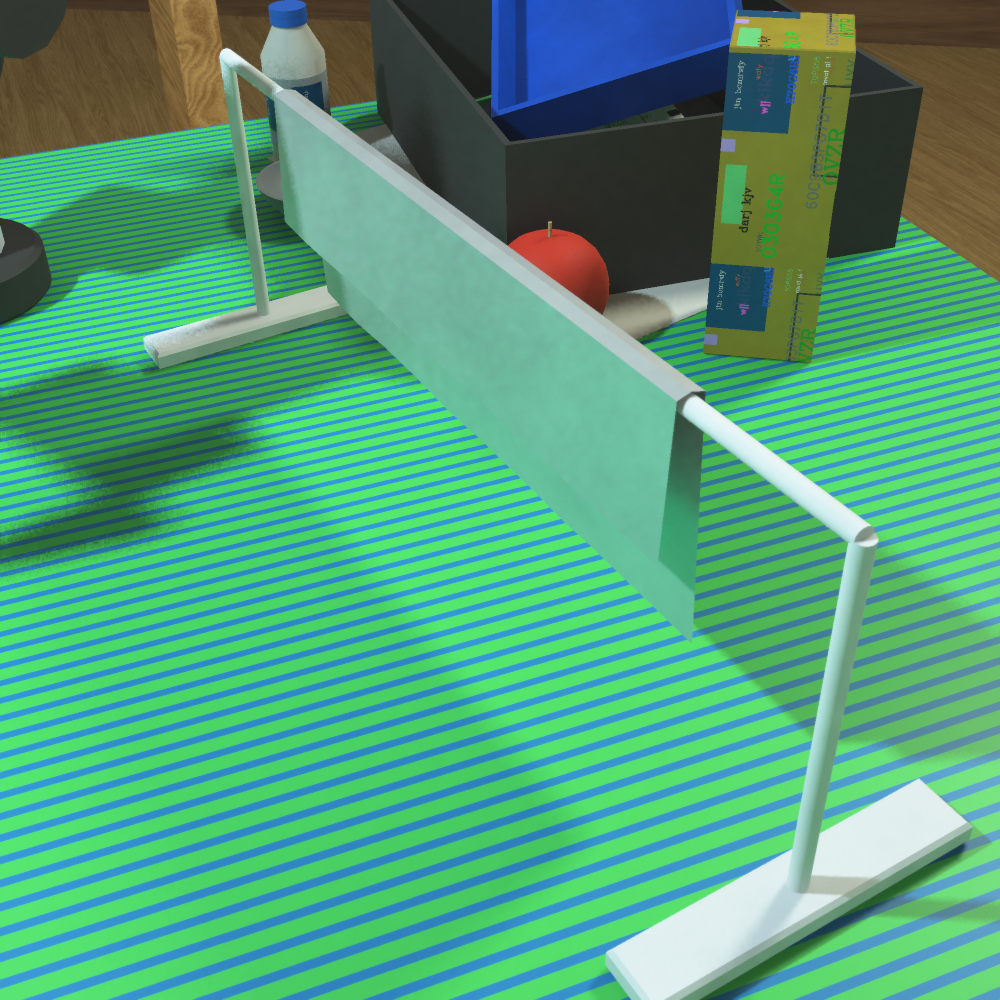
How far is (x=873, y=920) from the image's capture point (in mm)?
509

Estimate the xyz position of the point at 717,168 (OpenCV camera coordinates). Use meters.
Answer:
(0.147, -0.224, 0.882)

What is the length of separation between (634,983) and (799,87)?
49.7 centimetres

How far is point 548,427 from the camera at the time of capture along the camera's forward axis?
54.7cm

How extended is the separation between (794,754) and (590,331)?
21.5 cm

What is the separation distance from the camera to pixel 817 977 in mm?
489

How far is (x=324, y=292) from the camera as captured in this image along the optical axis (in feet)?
2.959

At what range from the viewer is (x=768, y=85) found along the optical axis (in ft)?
2.418

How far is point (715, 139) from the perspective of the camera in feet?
2.849

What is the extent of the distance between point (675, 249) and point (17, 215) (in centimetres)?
52.6

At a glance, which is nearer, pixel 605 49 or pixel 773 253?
pixel 773 253

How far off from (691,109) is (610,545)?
72.6cm

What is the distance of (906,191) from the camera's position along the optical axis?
275.5 cm

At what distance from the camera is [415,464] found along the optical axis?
0.758m

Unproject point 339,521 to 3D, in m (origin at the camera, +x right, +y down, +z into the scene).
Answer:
(-0.088, 0.012, 0.716)

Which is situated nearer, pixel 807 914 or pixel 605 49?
pixel 807 914

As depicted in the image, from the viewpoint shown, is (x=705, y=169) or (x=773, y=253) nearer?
(x=773, y=253)
